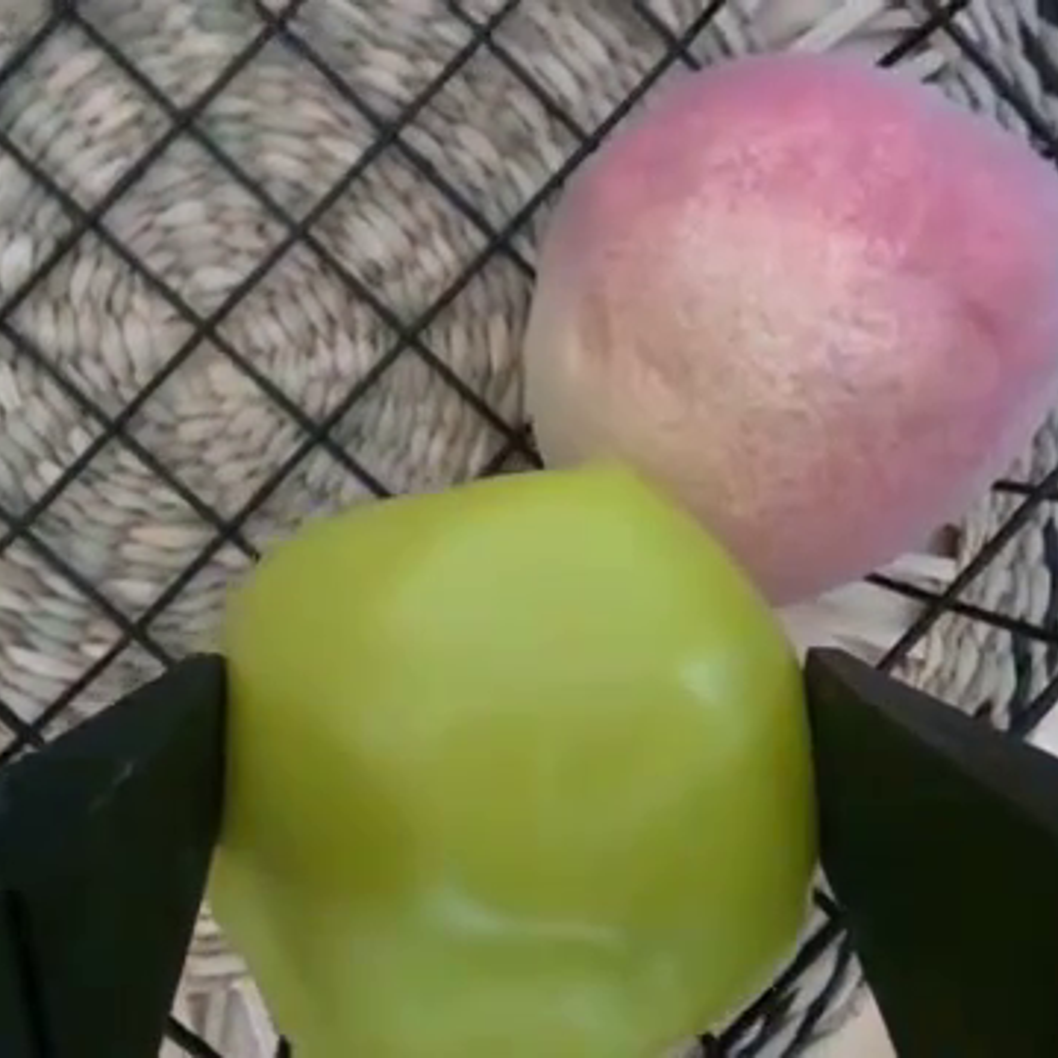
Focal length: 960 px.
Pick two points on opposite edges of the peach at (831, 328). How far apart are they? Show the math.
Actual size: about 7.6 cm
Edges: (579, 171), (1020, 447)
Size in pixels = sqrt((1020 - 579)^2 + (447 - 171)^2) = 520 px
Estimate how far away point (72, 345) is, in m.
0.176
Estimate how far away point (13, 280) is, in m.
0.175
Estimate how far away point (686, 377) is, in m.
0.131
